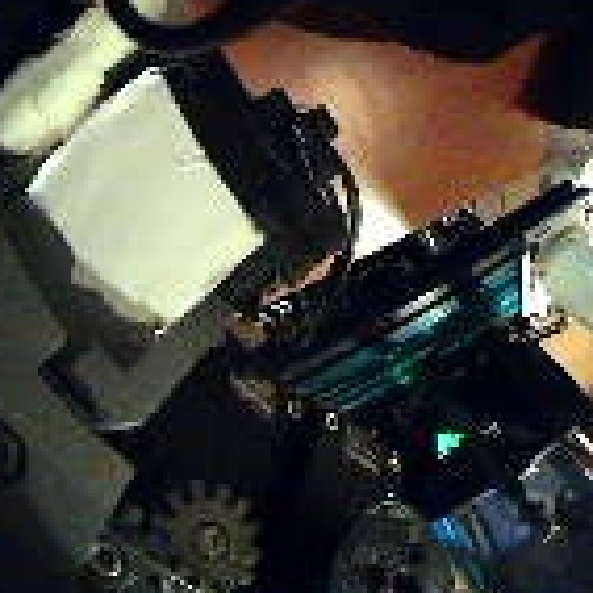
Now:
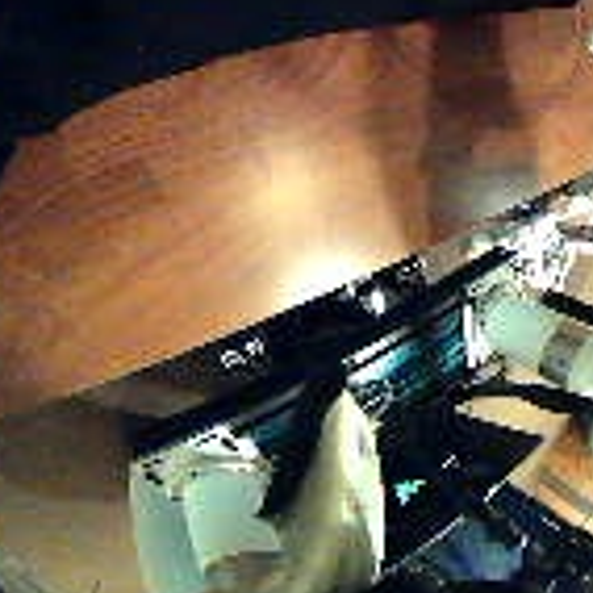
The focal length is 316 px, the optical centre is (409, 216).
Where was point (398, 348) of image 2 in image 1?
[443, 303]
